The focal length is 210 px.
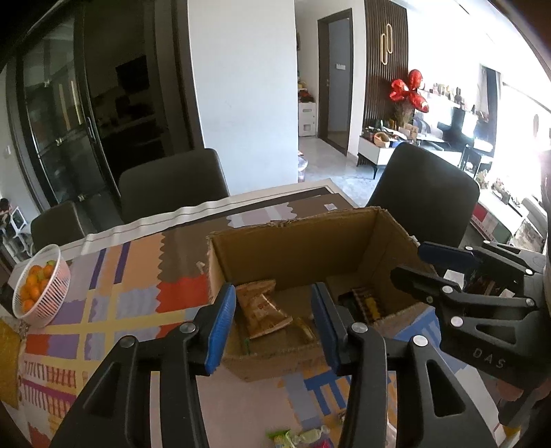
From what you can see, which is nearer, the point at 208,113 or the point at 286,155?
the point at 208,113

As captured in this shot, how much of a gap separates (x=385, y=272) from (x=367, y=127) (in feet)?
7.78

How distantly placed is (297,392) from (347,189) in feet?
6.47

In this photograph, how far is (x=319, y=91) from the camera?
8.775 ft

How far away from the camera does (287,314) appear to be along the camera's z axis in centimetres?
30.3

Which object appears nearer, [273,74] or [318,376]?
[318,376]

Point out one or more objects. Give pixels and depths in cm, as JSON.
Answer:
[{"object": "open cardboard box", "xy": [293, 248], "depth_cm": 27.0}, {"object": "tan snack packet", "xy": [262, 307], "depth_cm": 27.2}, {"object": "dark packet", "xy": [365, 303], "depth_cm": 27.9}]

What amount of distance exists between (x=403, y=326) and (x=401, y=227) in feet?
0.41

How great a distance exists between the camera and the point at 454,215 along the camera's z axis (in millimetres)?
474

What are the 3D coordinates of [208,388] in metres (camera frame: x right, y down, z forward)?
(-0.089, 0.211, 0.224)

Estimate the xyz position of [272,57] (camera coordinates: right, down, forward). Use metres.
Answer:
(0.000, -0.978, 0.867)

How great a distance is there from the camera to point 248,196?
56.9 cm

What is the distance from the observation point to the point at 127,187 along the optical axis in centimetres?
55.7

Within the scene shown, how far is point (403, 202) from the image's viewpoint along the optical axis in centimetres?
63.5

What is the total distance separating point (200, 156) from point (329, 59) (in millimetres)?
3133

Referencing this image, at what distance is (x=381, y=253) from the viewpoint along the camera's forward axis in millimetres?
273

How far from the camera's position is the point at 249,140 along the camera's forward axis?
1184mm

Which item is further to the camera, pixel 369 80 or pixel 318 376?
pixel 369 80
